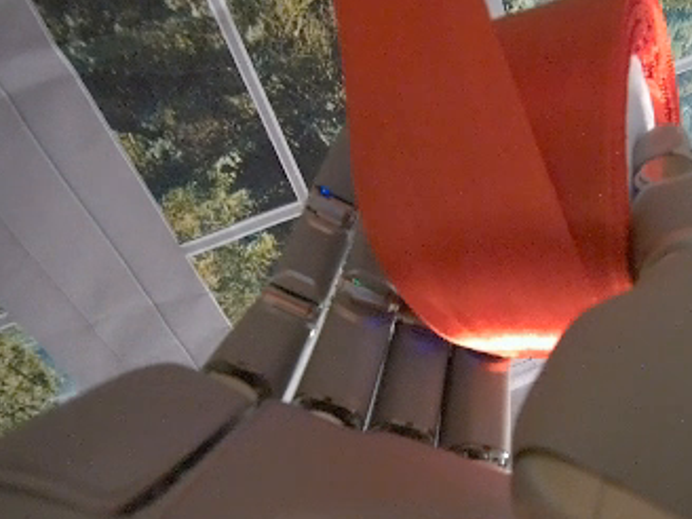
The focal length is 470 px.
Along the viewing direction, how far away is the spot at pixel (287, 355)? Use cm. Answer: 10.7 centimeters.
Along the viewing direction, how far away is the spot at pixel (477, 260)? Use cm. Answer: 9.0 centimeters.
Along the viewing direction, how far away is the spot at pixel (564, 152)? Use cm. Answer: 8.2 centimeters.
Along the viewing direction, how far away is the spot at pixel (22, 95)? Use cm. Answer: 44.0 centimeters.
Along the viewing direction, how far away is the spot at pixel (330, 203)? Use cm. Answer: 11.9 centimeters.
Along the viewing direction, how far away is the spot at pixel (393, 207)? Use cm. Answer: 9.4 centimeters.
